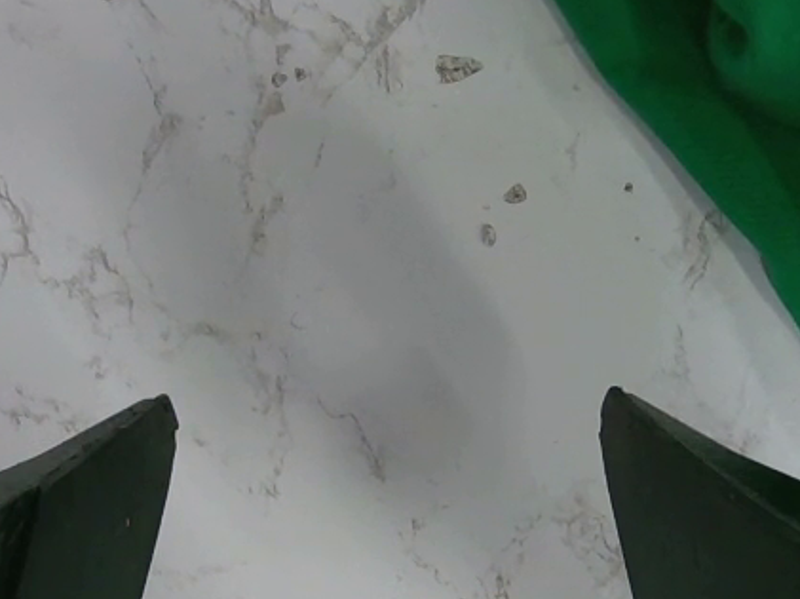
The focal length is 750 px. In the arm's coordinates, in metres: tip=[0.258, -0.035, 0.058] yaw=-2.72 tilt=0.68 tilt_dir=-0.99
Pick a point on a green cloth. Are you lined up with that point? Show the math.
Green cloth: pixel (785, 14)
Going straight down, the gripper lands at: (410, 351)
Offset right in the picture ≈ 0.073 m
Offset up in the picture ≈ 0.075 m
Picture right, in the arm's axes = (cos(yaw), sin(yaw)) = (cos(-2.72), sin(-2.72)) = (-0.912, -0.409)
Picture up, in the arm's axes = (-sin(yaw), cos(yaw)) = (0.409, -0.912)
Move = offset right · picture right + offset up · picture up = 0.073 · (-0.912, -0.409) + 0.075 · (0.409, -0.912) = (-0.036, -0.098) m
Goal = tip + move = (0.258, -0.035) + (-0.036, -0.098) = (0.222, -0.133) m
Length of the move = √((-0.036)² + (-0.098)²) = 0.104 m
Lined up (within 0.02 m)? 0.104 ≥ 0.02, so no
